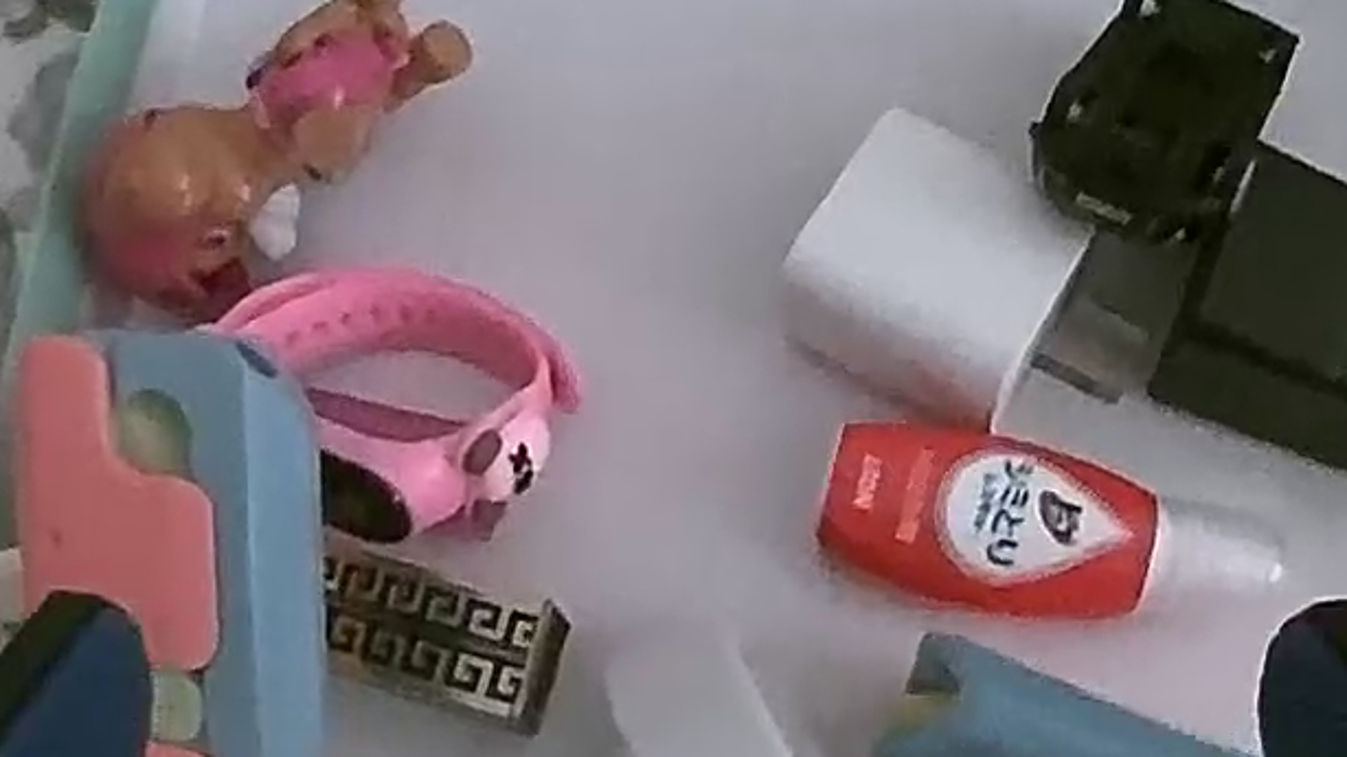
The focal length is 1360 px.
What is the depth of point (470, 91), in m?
0.277
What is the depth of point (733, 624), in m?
0.214
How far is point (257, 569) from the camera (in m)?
0.165
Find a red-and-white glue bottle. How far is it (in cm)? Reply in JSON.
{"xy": [979, 521], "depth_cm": 19.8}
